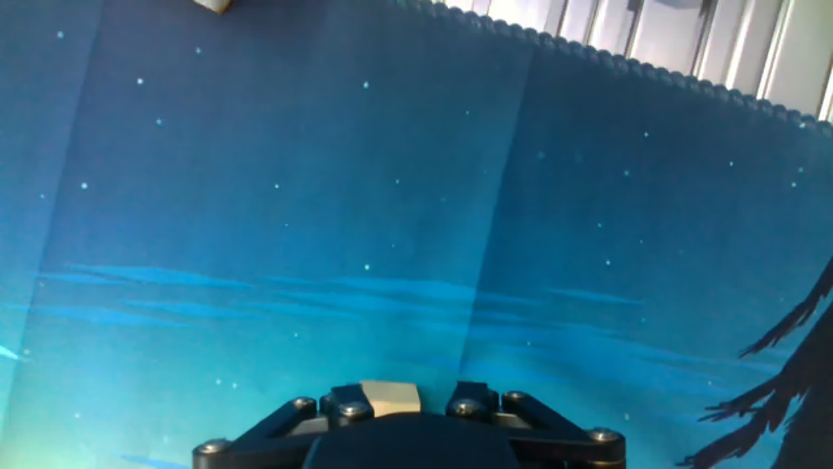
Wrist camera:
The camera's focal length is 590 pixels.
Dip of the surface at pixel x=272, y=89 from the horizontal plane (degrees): 0°
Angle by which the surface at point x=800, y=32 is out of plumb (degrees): 89°
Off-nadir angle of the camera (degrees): 6°
